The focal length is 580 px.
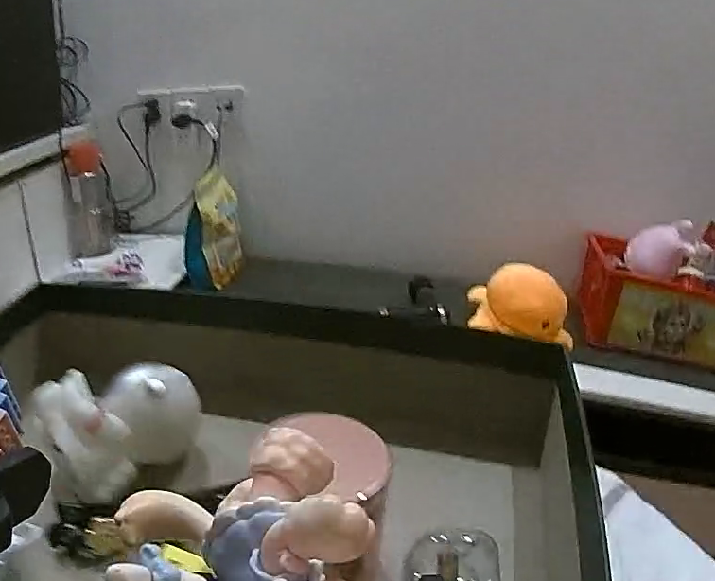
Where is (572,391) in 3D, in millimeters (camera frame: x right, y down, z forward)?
(86, 36, 220)

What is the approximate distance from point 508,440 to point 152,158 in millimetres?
1154

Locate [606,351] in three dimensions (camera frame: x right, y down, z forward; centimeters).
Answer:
(45.6, 9.0, 100.0)

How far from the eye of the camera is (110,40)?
1132 mm

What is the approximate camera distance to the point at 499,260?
1215mm

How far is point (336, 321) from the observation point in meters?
0.266

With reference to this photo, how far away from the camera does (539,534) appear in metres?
0.204

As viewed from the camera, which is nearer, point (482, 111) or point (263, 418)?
point (263, 418)

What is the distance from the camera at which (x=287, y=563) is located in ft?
0.309

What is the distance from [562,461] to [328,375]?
0.374 feet

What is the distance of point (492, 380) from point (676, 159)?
1053 millimetres

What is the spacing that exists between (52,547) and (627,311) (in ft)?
3.321

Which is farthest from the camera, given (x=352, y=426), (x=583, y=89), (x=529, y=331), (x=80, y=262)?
(x=80, y=262)

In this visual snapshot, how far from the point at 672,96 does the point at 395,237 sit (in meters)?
0.666

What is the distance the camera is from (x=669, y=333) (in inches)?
38.80

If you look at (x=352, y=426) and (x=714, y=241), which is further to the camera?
(x=714, y=241)

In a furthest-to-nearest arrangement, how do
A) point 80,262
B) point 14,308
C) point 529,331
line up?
point 80,262, point 529,331, point 14,308

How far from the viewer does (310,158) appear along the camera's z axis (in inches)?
46.88

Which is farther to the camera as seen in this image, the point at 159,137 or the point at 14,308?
the point at 159,137

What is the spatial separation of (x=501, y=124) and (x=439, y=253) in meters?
0.306

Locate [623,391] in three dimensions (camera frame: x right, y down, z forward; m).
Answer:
(0.444, 0.144, 0.891)

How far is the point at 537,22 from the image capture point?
3.310ft

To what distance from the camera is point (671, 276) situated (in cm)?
98.9
